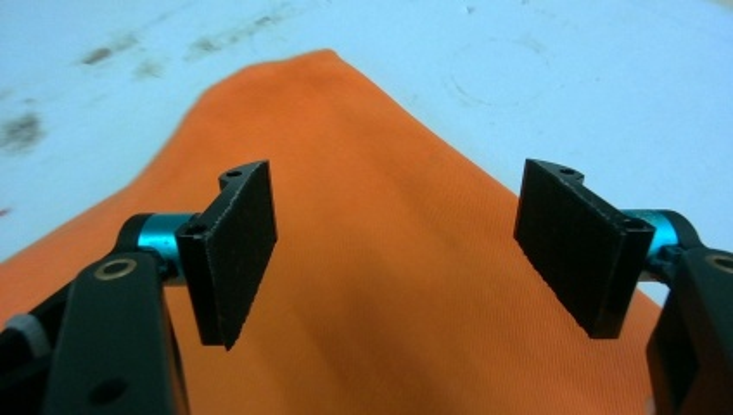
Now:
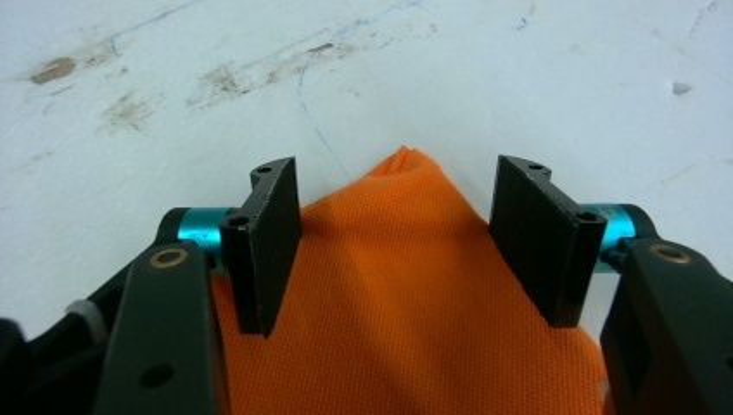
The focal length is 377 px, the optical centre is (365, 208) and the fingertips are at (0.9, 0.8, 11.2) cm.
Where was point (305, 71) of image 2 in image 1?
[254, 34]
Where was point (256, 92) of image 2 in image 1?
[225, 48]
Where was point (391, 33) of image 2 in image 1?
[303, 7]
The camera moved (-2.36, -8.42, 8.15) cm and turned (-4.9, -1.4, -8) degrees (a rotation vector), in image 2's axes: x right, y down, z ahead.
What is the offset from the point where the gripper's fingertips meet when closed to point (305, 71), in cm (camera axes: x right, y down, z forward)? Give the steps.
In image 1: (254, 34)
Lens distortion: small
With the camera's turn undone = (254, 34) rotated by (4.9, 1.4, 8) degrees = (288, -19)
Parallax in y = -19 - 71 = -90 px
Pixels from centre = -19 - 208 = -227 px
Depth = (focal length × move down - pixels from centre × move ahead) / parallax = (377 × (-8.42) - (-227) × 8.15) / (-90) = (-3174.34 - (-1850.05)) / (-90) = -1324.29 / (-90) = 14.7 cm
Right of the camera = (x - centre x) × depth / focal length = (305 - 365) × 14.7 / 377 = -2.3 cm
Down from the camera = (y - centre y) × depth / focal length = (71 - 208) × 14.7 / 377 = -5.3 cm
Offset = (right, down, depth) - fingertips = (-2.3, -5.3, 14.7) - (0.9, 0.8, 11.2) = (-3.2, -6.1, 3.5) cm
Between the fingers? no
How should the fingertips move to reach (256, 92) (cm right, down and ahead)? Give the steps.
In image 1: (225, 48)
Lens distortion: small
With the camera's turn undone = (225, 48) rotated by (4.9, 1.4, 8) degrees = (256, -8)
Parallax in y = -8 - 92 = -100 px
Pixels from centre = -8 - 208 = -216 px
Depth = (focal length × move down - pixels from centre × move ahead) / parallax = (377 × (-8.42) - (-216) × 8.15) / (-100) = (-3174.34 - (-1760.4)) / (-100) = -1413.94 / (-100) = 14.1 cm
Right of the camera = (x - centre x) × depth / focal length = (256 - 365) × 14.1 / 377 = -4.1 cm
Down from the camera = (y - centre y) × depth / focal length = (92 - 208) × 14.1 / 377 = -4.3 cm
Offset = (right, down, depth) - fingertips = (-4.1, -4.3, 14.1) - (0.9, 0.8, 11.2) = (-5.0, -5.1, 2.9) cm
Between the fingers? no
